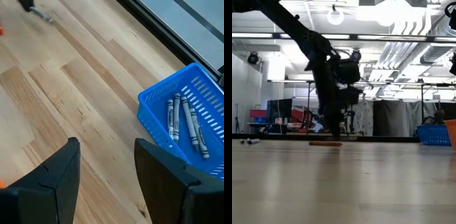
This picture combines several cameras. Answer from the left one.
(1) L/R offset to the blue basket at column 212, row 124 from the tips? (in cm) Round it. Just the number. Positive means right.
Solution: +17
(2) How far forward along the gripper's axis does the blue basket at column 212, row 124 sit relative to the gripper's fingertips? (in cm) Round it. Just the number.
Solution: 19
